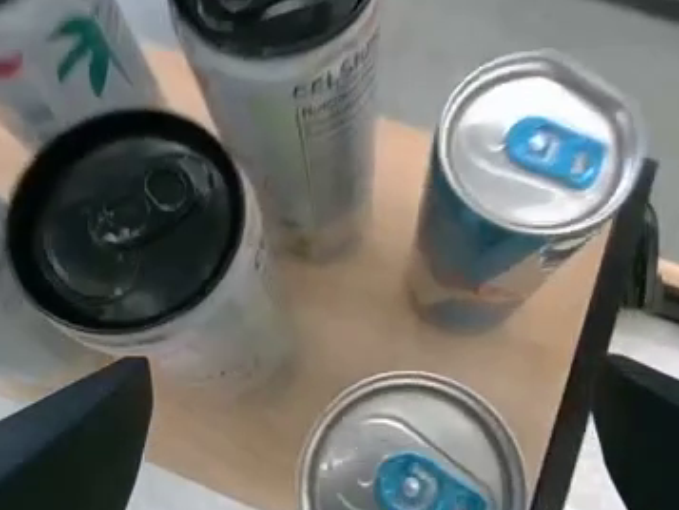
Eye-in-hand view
- measured depth of the point at (132, 168): 143 millimeters.
- true distance the point at (550, 267) to the point at (457, 105): 56 millimeters.
- closer one (the point at (21, 311), the point at (600, 126)): The point at (600, 126).
